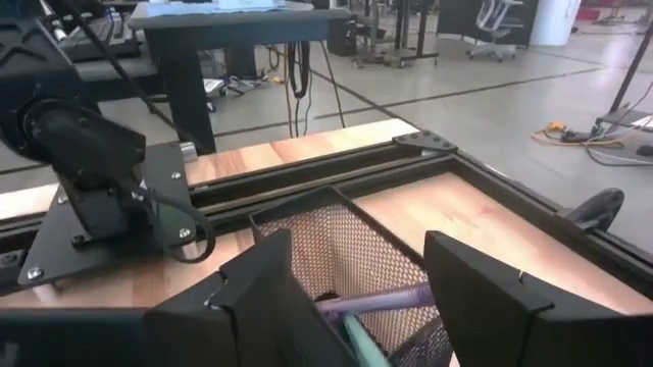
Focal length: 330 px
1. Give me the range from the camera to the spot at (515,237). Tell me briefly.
0.308 meters.
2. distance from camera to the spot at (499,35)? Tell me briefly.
Roughly 4.565 meters.
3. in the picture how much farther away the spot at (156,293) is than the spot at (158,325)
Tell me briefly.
0.219 meters.
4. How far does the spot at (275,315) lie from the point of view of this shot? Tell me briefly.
0.087 meters from the camera.
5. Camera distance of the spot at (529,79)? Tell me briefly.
The spot at (529,79) sits about 3.779 meters away.
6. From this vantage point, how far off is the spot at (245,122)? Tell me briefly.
Around 2.831 meters.
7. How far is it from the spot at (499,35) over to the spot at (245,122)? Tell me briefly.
About 3.867 meters.
